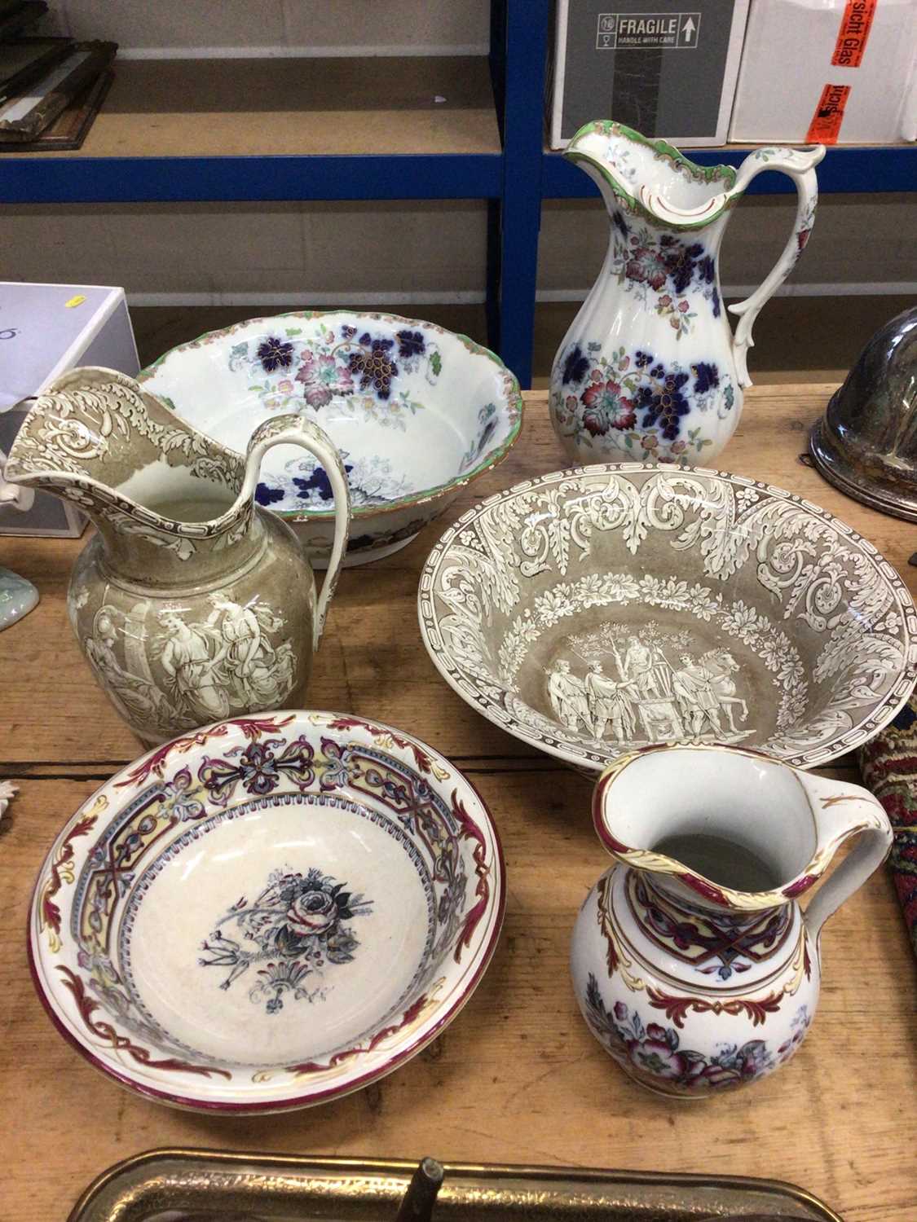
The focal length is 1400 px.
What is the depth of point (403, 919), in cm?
96.8
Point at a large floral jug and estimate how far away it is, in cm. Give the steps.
Location: (663, 303)
Edge pixels: (631, 459), (692, 161)
Size in the image = √((692 − 631)² + (459 − 161)²) = 304 px
Physical size ≈ 27.4 cm
Depth = focal length × physical size ÷ size in the image = 1400 × 27.4 ÷ 304 = 126.2 cm
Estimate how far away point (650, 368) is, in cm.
125.7
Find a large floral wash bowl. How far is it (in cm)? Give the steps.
Location: (268, 911)
Edge pixels: (37, 987), (495, 837)
Size in the image = √((495 − 37)² + (987 − 837)²) = 482 px
Physical size ≈ 33.2 cm
Depth = focal length × physical size ÷ size in the image = 1400 × 33.2 ÷ 482 = 96.4 cm
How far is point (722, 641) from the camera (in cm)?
120.0
